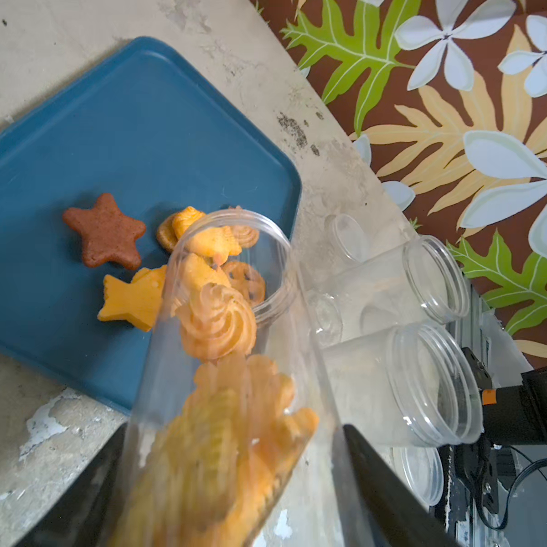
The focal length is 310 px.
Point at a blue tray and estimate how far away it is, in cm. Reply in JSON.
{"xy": [140, 133], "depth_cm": 26.4}
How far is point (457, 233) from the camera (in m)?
0.59
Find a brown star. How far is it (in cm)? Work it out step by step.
Pixel: (110, 232)
Edge pixels: (82, 248), (141, 221)
Size in pixels = √((141 − 82)² + (248 − 221)²) = 65 px
Actual size ≈ 4.3 cm
Distance from the camera = focal length × actual size / size in pixels = 310 × 4.3 / 65 = 20.5 cm
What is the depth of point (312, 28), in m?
0.56
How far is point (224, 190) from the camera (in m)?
0.30
